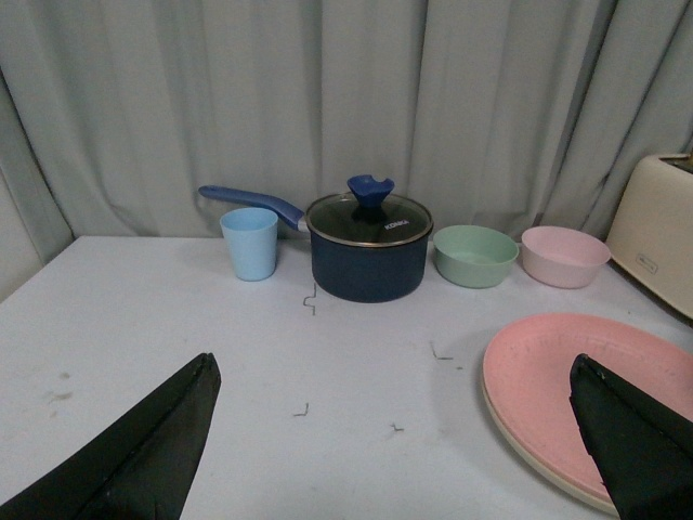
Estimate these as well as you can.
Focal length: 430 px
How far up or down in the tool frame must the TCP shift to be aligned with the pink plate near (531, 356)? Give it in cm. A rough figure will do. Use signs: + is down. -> 24
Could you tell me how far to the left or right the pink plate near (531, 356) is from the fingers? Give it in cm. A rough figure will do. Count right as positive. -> 19
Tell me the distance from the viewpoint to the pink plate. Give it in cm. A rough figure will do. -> 46
